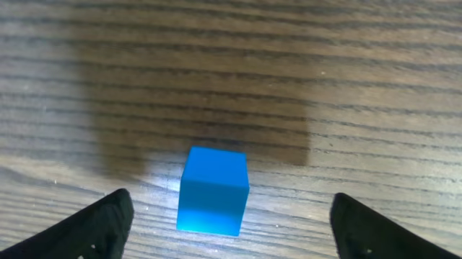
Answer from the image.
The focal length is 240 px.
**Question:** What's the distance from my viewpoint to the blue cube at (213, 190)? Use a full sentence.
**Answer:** Seen from the camera, the blue cube at (213, 190) lies at a depth of 9.0 cm.

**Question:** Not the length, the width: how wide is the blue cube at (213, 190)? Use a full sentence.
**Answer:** To grasp the blue cube at (213, 190), the gripper must open about 2.6 cm.

